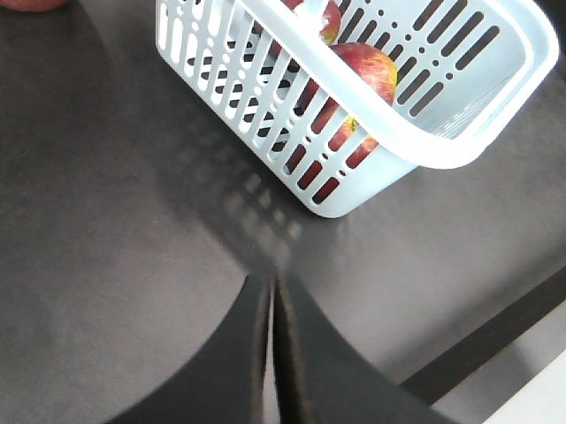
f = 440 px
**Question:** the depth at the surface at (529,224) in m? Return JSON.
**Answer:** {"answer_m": 0.442}

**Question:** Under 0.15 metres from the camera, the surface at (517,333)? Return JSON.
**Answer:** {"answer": false}

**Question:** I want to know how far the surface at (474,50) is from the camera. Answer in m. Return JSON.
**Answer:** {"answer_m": 0.357}

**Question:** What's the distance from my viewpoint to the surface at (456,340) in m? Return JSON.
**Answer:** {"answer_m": 0.351}

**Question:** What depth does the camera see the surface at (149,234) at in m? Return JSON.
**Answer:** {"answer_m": 0.318}

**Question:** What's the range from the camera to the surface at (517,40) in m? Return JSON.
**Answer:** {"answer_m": 0.353}

